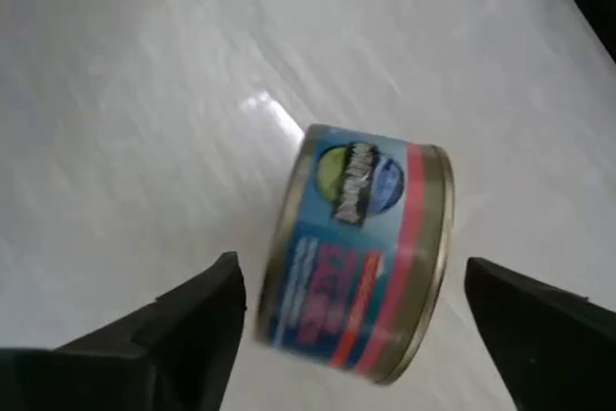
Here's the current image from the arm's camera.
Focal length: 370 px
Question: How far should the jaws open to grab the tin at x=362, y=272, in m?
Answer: 0.042 meters

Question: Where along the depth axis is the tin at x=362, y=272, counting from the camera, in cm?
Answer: 8.8 centimeters

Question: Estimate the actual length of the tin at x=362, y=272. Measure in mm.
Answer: 63 millimeters

